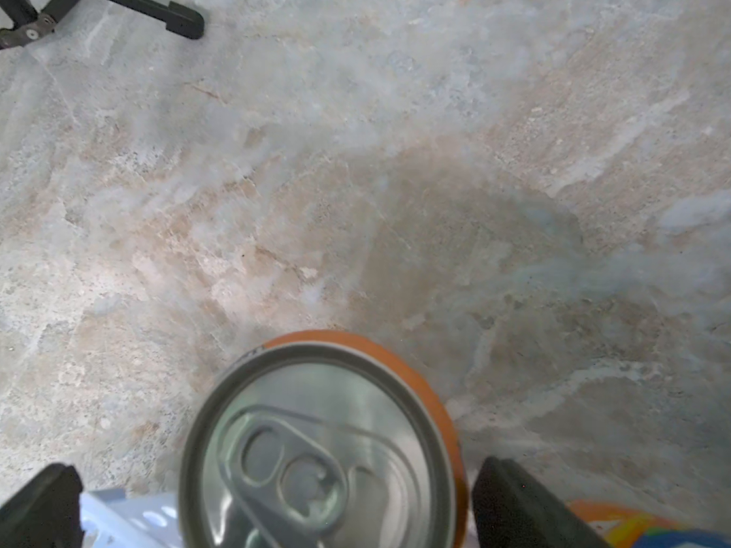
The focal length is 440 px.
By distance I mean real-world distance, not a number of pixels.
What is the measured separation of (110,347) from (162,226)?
66 millimetres

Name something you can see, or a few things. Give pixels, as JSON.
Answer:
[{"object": "upright orange can", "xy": [319, 510]}]

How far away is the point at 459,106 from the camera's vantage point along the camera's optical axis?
0.247 meters

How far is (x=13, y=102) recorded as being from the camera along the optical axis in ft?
0.836

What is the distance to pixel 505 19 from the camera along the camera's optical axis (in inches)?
10.62

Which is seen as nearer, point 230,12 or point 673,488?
point 673,488

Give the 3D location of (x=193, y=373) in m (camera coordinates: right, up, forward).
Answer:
(-0.082, -0.045, 0.196)

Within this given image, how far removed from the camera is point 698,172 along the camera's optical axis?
234 mm

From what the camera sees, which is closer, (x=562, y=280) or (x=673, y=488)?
(x=673, y=488)

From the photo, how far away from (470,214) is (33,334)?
22.9cm

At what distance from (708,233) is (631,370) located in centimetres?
6.8

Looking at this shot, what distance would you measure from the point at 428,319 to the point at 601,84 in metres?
0.143

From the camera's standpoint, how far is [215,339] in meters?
0.202

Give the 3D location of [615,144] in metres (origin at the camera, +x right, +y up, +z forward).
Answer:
(0.111, 0.055, 0.239)

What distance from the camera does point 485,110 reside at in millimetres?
246

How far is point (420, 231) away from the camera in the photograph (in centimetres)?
22.2

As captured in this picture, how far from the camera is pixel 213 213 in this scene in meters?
0.226

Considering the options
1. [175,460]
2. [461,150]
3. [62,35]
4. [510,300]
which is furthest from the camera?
[62,35]
